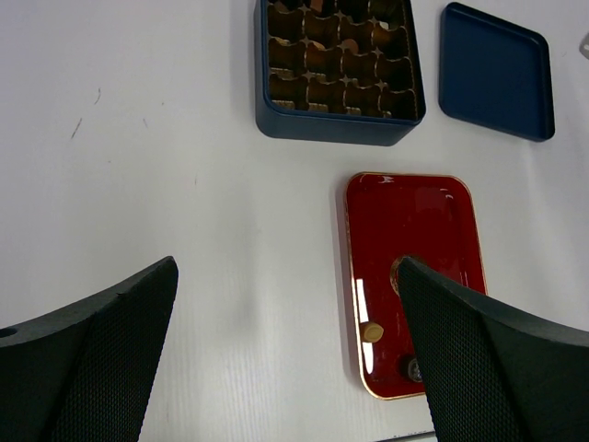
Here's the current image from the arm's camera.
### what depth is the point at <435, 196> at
Approximately 0.443m.

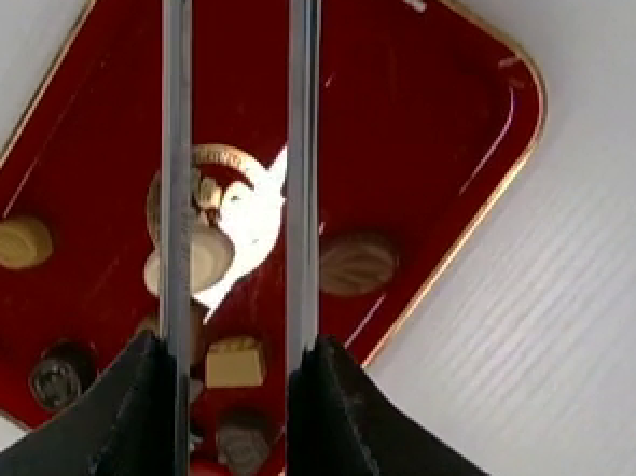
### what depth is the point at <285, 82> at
Approximately 0.330m.

